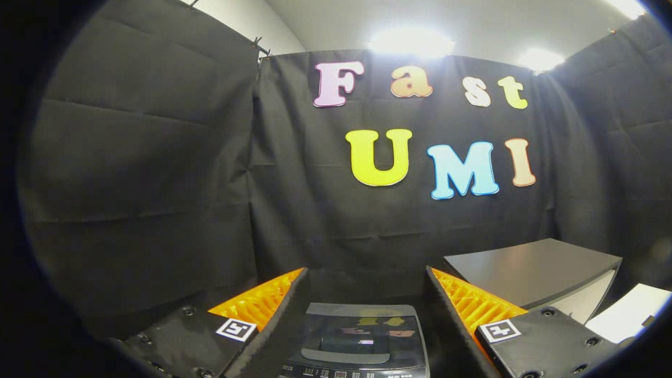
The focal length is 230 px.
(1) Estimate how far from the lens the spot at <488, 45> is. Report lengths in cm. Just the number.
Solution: 202.8
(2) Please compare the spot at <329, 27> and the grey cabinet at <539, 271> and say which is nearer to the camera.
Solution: grey cabinet at <539, 271>
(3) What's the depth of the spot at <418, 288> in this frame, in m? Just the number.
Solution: 0.984
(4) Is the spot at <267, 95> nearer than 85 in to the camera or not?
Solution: Yes.
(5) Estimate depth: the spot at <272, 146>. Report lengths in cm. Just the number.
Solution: 103.6
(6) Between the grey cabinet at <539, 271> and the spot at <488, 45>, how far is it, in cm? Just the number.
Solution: 335.3
